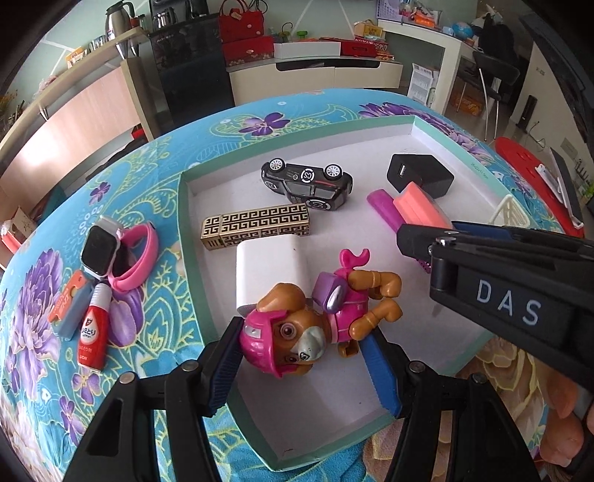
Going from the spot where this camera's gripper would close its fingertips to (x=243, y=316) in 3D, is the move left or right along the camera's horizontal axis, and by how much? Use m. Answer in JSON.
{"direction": "left", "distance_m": 0.032}

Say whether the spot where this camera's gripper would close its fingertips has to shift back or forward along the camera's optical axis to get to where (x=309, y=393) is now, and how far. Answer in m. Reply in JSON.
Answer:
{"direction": "back", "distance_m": 0.018}

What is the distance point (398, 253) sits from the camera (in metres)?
0.15

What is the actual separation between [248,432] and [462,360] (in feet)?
0.38

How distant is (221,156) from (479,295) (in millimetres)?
208

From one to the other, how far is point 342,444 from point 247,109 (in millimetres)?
383

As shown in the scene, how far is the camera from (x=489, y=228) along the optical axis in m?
0.10

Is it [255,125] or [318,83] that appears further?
[318,83]

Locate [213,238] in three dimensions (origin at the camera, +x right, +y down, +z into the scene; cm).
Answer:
(-6.3, -1.6, 15.3)

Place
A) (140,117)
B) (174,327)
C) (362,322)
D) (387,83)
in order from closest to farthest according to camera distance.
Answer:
(362,322) < (174,327) < (140,117) < (387,83)

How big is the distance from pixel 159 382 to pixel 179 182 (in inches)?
6.25

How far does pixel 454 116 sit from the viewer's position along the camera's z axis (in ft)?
4.54

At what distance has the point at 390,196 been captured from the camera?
0.17 m

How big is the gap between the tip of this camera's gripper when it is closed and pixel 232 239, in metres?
0.07

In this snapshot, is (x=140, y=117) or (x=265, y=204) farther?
(x=140, y=117)

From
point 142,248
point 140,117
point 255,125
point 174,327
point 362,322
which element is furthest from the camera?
point 140,117

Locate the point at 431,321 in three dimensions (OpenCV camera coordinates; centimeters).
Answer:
(8.6, 4.0, 12.9)

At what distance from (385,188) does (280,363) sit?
0.17 meters

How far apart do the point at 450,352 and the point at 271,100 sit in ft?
1.27

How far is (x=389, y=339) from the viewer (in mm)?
126

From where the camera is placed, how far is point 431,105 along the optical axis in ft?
3.81

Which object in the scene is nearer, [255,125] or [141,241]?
[141,241]

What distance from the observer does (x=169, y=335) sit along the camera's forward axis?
0.433ft

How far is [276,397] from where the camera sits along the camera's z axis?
0.366ft

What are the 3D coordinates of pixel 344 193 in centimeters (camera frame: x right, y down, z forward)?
(3.2, -5.0, 16.0)

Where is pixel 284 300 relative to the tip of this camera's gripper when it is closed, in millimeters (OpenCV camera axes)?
(-7, -18, -34)

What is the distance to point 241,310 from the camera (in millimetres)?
119
